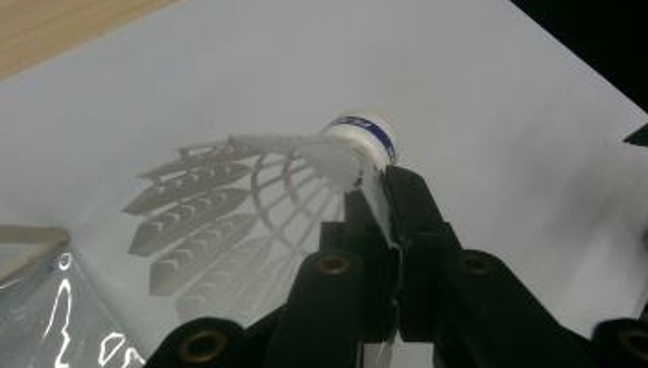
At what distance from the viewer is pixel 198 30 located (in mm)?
369

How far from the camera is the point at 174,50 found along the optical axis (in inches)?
14.00

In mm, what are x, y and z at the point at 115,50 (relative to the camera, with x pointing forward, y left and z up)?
(344, 177, 113)

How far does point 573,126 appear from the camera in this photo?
41.0 cm

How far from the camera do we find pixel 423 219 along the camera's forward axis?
0.283ft

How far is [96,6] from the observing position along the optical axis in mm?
382

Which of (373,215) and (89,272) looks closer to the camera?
(373,215)

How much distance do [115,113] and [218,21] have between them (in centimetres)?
12.9

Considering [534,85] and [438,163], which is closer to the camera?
[438,163]

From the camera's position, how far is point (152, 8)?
0.393 metres

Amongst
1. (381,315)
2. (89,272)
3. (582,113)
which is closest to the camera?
(381,315)

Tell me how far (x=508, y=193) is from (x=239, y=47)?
0.933 ft

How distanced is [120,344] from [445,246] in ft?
0.850

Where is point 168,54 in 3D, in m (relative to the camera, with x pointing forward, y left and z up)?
(0.353, 0.135, 0.113)

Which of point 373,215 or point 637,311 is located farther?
point 637,311

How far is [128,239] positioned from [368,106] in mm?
228

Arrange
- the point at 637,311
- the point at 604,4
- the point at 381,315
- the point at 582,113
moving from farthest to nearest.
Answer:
the point at 604,4, the point at 582,113, the point at 637,311, the point at 381,315

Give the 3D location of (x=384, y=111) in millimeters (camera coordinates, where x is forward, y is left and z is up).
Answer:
(374, -58, 68)

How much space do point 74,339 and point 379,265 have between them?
0.850ft

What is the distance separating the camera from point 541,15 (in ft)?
1.555

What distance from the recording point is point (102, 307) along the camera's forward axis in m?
0.271

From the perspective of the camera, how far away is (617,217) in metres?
0.376

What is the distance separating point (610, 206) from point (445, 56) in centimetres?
22.2
